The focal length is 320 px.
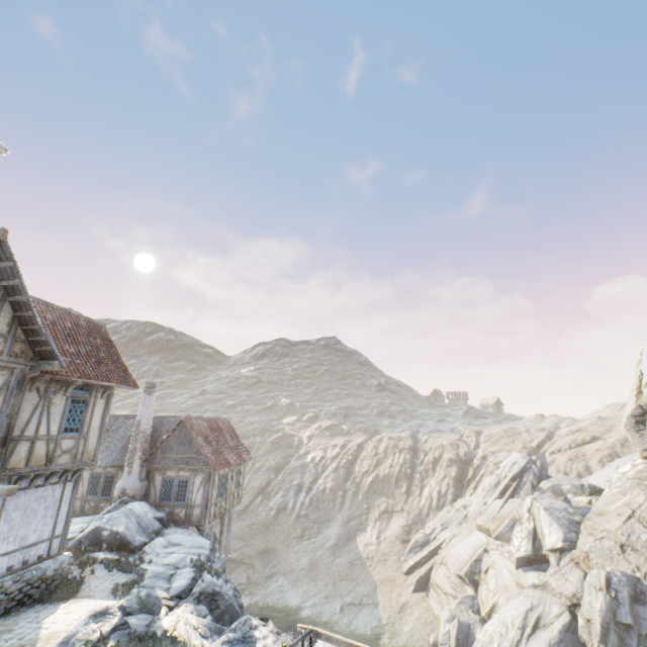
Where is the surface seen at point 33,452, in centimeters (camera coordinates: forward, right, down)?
(1026, -918, 409)

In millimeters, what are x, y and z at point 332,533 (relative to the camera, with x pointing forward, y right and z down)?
(37594, 999, 24377)

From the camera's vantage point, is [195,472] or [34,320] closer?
[34,320]

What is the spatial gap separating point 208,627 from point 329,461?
4584 cm

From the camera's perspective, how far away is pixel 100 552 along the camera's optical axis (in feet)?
45.3

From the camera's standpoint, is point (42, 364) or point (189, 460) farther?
point (189, 460)

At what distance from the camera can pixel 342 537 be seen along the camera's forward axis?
36812 millimetres

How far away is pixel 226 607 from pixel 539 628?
19.1 metres

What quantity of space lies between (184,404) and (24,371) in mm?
76547

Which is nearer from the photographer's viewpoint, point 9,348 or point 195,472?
point 9,348

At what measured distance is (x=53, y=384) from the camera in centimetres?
1093

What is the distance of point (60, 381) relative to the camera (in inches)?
440

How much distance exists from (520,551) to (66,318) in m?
31.5

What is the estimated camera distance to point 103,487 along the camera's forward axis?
20156 mm

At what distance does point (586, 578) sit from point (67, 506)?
84.8 feet

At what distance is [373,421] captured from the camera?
72.6m

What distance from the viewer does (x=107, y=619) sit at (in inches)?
341

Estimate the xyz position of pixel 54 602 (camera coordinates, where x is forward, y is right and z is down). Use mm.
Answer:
(10430, -8686, 8979)

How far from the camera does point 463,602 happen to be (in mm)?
23906

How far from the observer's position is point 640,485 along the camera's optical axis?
21.5 m

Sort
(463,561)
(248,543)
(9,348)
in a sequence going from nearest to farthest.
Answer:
(9,348)
(463,561)
(248,543)

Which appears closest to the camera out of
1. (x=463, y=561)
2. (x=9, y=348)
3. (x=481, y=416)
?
(x=9, y=348)

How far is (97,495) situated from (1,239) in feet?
61.0
